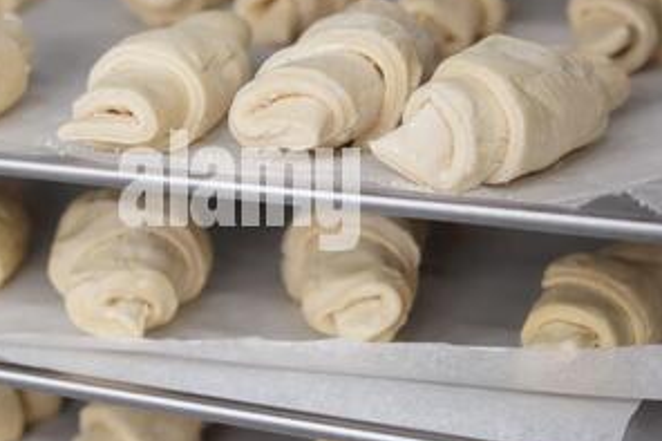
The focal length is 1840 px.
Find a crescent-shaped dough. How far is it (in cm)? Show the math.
Pixel: (502, 115)
Edges: (376, 155), (625, 74)
Span in the image = √((625 - 376)² + (155 - 74)²) = 262 px
Actual span ≈ 11.0 cm
Depth = focal length × actual span / span in the image = 1840 × 11.0 / 262 = 77.3 cm
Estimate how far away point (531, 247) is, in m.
0.960
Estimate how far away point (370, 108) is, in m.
0.806
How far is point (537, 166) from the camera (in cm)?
78.1
